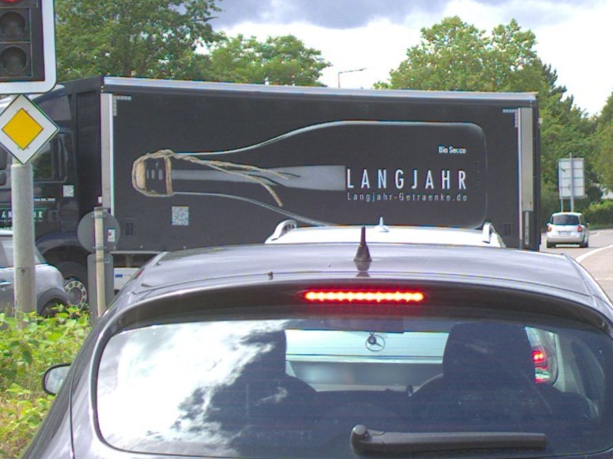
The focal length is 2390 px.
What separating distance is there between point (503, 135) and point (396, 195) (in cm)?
215

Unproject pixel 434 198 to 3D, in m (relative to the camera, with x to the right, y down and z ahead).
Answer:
(1.93, -0.47, 35.88)

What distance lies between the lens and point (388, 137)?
35495 millimetres

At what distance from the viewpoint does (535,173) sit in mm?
36909

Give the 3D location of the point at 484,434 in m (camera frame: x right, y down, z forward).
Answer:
(0.40, 0.46, 5.41)

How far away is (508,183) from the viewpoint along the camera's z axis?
120 feet

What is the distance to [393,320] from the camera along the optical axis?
5.22 meters

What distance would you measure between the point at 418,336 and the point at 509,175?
104 ft

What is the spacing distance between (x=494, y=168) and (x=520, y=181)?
1.82 ft

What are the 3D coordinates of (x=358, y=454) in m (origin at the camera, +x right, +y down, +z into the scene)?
(0.12, 0.51, 5.40)

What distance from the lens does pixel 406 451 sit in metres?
5.36

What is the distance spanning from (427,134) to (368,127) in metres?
1.00

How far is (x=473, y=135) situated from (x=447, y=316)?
31556 millimetres

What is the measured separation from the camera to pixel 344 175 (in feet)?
115

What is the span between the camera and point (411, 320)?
5.23 meters

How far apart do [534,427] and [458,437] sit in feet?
1.05

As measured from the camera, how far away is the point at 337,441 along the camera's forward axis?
542cm

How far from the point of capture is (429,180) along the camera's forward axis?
35790 mm
